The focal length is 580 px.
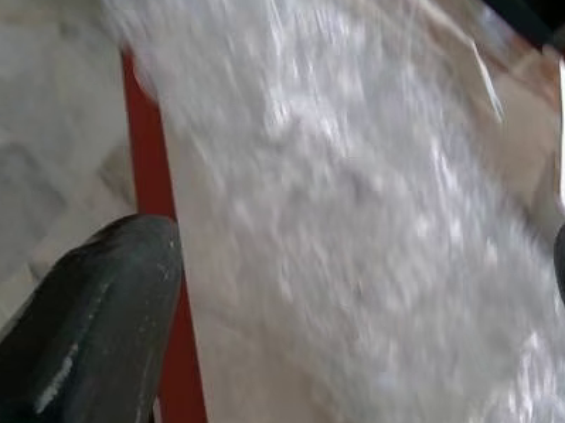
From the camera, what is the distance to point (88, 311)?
0.209ft

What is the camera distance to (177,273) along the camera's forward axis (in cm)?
11.5

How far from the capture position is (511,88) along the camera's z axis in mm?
500

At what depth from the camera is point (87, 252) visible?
0.08 m

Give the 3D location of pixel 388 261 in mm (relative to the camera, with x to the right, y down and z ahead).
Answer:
(27, 13, 144)

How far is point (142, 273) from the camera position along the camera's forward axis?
0.263ft

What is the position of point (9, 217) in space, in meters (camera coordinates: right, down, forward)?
(-0.453, 0.011, 0.957)

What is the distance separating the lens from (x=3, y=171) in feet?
3.27

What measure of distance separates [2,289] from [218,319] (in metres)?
0.86

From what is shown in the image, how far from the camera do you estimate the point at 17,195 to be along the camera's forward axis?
98.8 centimetres

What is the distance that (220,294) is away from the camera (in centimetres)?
13.9

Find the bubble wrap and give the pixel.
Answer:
(367, 203)
